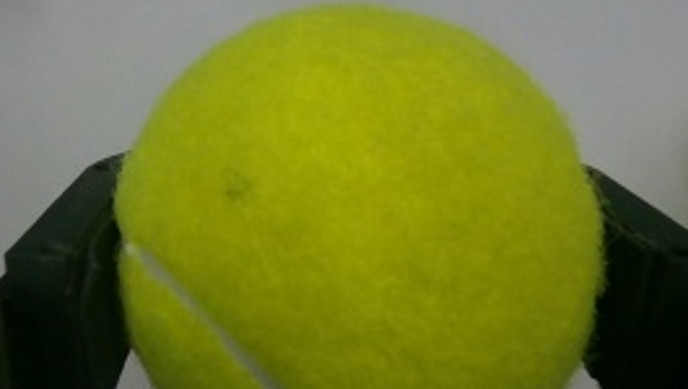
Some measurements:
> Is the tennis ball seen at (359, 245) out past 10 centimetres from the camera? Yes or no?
no
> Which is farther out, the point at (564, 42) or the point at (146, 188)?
the point at (564, 42)
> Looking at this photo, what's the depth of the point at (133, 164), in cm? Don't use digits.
seven centimetres
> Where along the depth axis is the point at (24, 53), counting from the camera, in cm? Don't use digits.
nineteen centimetres
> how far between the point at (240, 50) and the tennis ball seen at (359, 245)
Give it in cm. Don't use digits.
three centimetres
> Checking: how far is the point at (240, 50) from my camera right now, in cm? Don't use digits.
seven centimetres
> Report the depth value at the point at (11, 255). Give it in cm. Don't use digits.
six centimetres
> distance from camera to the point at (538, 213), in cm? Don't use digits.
seven centimetres
